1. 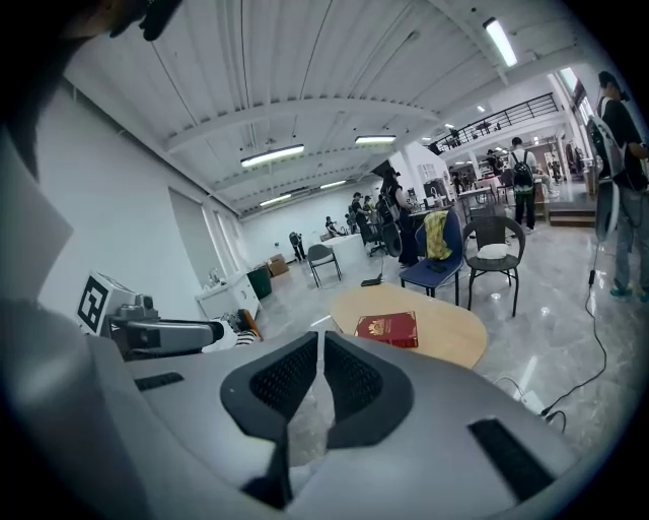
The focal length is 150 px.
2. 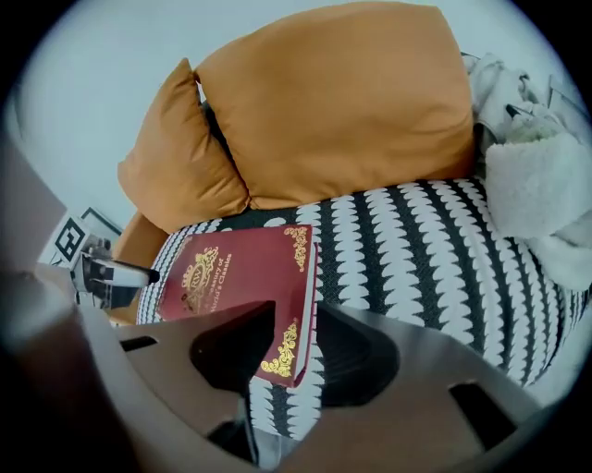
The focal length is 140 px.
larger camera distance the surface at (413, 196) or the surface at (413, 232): The surface at (413, 196).
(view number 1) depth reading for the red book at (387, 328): 0.60 meters.
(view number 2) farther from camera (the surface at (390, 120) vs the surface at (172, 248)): The surface at (172, 248).
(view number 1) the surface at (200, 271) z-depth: 2.00 meters.
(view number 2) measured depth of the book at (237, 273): 0.16 meters.
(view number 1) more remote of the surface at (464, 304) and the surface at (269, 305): The surface at (269, 305).
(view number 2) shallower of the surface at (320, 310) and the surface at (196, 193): The surface at (320, 310).
